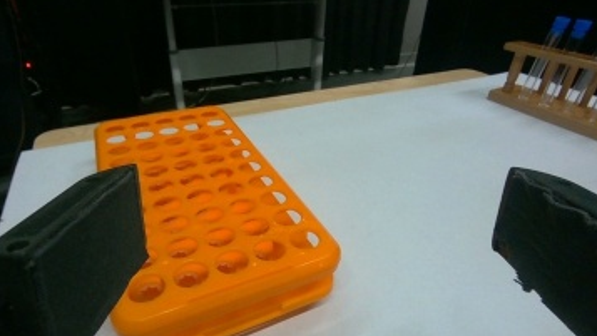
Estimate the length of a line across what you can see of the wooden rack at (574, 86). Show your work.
Actual size ≈ 8.8 cm
Endpoints: (562, 125), (584, 55)
Size in pixels = √((584 − 562)² + (125 − 55)²) = 73 px
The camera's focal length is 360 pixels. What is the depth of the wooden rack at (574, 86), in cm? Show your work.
Distance from the camera = focal length × actual size ÷ size in pixels = 360 × 8.8 ÷ 73 = 43.4 cm
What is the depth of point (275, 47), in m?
1.88
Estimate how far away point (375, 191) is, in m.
0.34
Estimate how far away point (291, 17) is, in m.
1.99
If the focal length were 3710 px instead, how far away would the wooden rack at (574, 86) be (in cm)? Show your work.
Distance from the camera = focal length × actual size ÷ size in pixels = 3710 × 8.8 ÷ 73 = 447.2 cm
